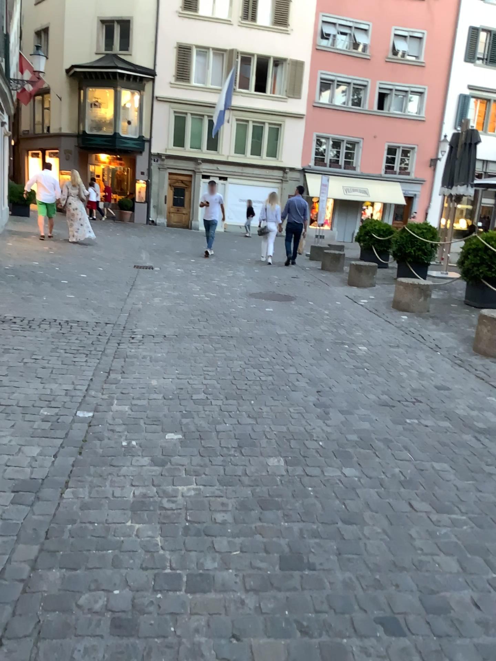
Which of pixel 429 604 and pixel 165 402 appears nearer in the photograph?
pixel 429 604

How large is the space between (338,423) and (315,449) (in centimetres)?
44

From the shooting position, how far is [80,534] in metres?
2.10

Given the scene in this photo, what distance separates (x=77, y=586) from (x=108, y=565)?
0.14 meters

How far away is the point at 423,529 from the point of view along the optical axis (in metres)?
2.29

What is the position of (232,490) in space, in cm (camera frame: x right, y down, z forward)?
(-7, 75, 247)

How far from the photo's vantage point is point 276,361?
4477 millimetres

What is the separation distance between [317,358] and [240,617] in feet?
10.1

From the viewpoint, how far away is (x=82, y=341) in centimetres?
467

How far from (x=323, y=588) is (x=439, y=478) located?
1.15m

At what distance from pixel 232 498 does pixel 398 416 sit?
157 centimetres

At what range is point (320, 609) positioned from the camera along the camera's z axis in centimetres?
177

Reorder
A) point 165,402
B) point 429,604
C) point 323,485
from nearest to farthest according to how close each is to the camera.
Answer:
point 429,604 < point 323,485 < point 165,402

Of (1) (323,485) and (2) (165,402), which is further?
(2) (165,402)

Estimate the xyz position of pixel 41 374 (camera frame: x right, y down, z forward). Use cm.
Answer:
(-143, 36, 381)

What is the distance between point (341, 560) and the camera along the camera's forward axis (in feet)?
6.67

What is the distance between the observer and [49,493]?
93.3 inches

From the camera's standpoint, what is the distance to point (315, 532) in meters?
2.20

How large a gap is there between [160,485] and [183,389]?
1.25m

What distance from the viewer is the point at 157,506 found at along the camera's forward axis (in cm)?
231

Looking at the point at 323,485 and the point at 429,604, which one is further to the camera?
the point at 323,485

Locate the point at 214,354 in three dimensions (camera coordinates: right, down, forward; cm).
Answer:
(-27, 25, 454)

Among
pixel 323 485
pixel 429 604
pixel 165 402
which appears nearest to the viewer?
pixel 429 604
